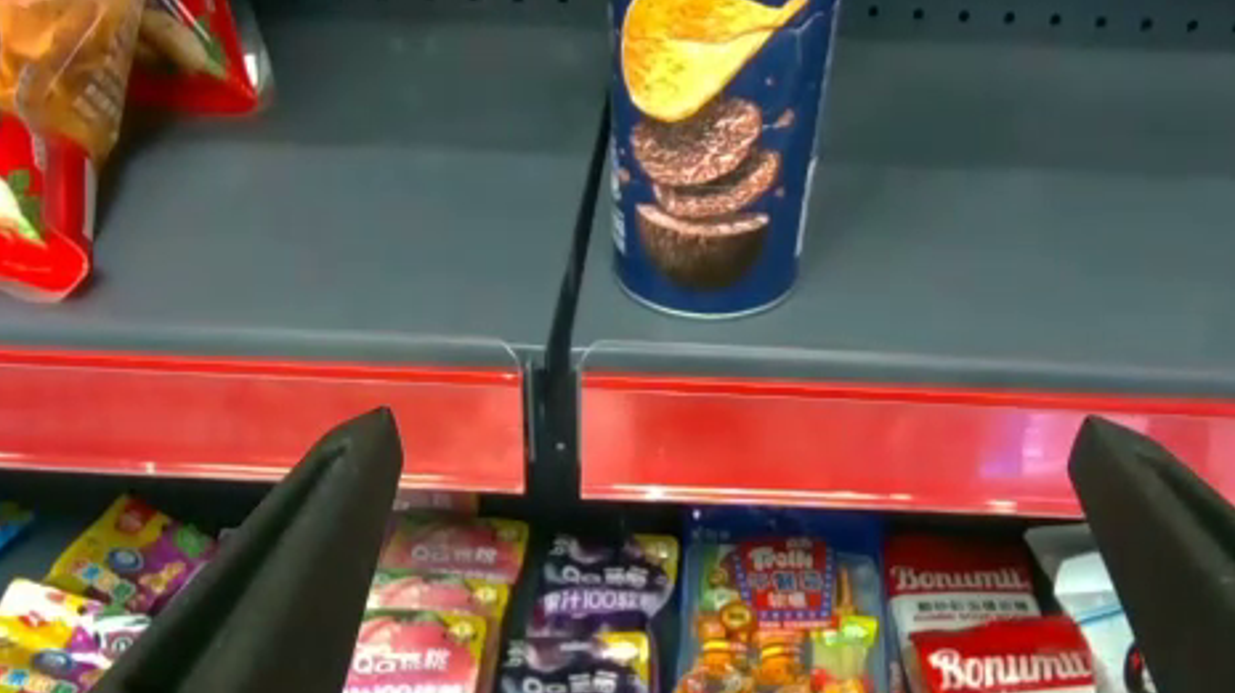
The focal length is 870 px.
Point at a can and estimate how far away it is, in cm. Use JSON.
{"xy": [721, 51], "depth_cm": 21.9}
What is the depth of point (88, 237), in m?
0.310
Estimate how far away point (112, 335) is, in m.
0.275
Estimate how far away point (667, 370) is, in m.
0.261
